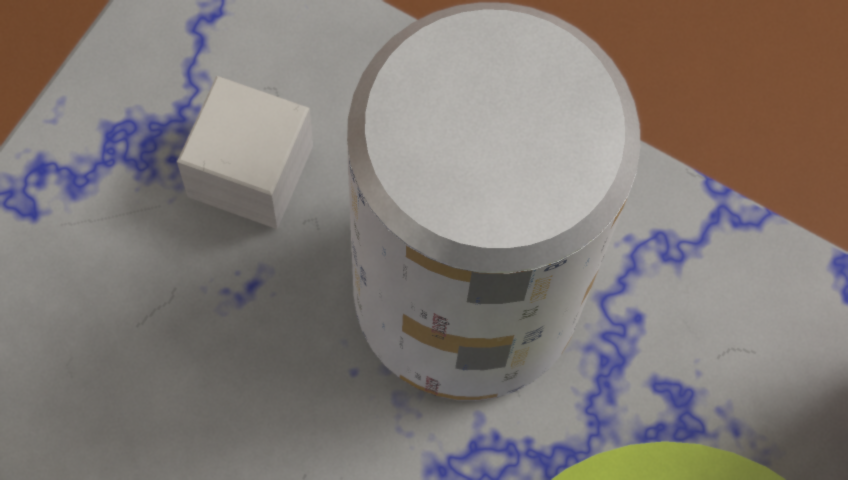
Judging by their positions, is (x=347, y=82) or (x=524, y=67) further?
(x=347, y=82)

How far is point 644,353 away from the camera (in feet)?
1.531

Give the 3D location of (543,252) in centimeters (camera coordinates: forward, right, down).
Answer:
(34.9, 2.6, 0.3)

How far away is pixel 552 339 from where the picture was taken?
0.422 m

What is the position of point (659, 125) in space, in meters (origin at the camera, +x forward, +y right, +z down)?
(1.314, 0.193, -0.094)

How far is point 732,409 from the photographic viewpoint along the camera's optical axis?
0.462 metres

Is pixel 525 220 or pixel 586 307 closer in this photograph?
pixel 525 220

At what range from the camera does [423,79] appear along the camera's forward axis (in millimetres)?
360

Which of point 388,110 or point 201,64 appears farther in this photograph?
point 201,64

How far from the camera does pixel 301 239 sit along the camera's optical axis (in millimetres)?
476

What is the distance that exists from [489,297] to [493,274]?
16 millimetres

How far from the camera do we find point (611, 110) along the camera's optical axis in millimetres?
359

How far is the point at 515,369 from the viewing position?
43.2 centimetres

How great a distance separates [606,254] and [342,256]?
7.8cm

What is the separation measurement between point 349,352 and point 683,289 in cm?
10.0

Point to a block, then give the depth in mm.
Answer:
(246, 152), 454 mm

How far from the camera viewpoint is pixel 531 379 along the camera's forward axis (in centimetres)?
45.4

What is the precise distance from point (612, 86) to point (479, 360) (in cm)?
9.0
